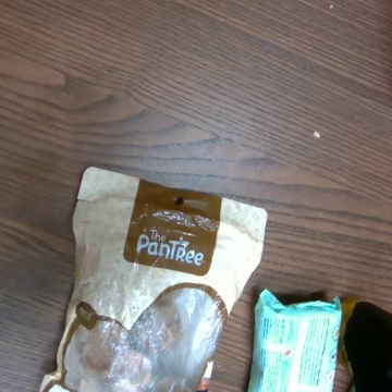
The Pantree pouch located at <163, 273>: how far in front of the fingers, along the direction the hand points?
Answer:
~14.4 centimetres
